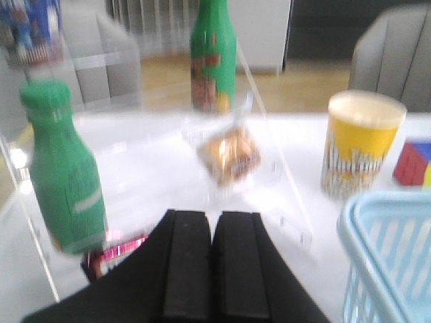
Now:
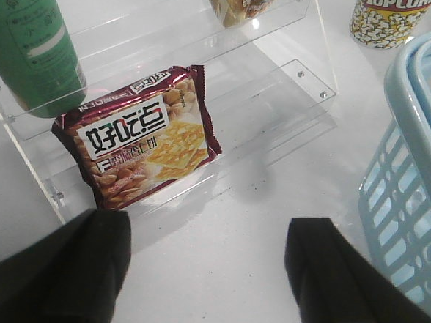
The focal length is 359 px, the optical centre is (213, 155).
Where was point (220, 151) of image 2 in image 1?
hidden
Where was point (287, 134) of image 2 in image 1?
hidden
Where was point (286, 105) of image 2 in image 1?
hidden
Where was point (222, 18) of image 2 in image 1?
[216, 181]
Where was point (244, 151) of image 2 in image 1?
hidden
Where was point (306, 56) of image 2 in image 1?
[286, 207]
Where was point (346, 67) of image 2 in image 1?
[320, 215]
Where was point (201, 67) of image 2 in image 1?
hidden
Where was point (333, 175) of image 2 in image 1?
hidden
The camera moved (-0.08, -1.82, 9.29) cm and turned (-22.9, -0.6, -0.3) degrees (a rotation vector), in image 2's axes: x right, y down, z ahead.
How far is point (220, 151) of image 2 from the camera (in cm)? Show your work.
Match in image 1: hidden, so can't triangulate
Depth ≈ 42.6 cm
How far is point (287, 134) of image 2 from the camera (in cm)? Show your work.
Match in image 1: hidden, so can't triangulate
Depth ≈ 46.2 cm
